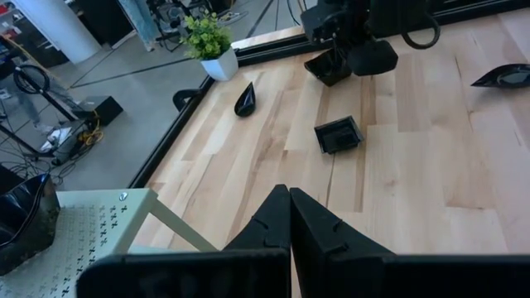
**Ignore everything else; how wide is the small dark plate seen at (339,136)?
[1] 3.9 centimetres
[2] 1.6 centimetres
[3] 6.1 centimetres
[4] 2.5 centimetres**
[3]

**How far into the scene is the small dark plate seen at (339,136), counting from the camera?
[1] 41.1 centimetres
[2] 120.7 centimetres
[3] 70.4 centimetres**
[1]

